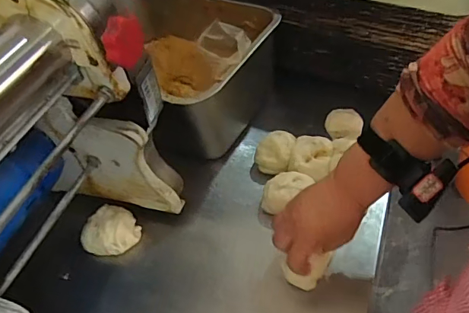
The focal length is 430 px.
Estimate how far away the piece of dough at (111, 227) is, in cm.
59.4
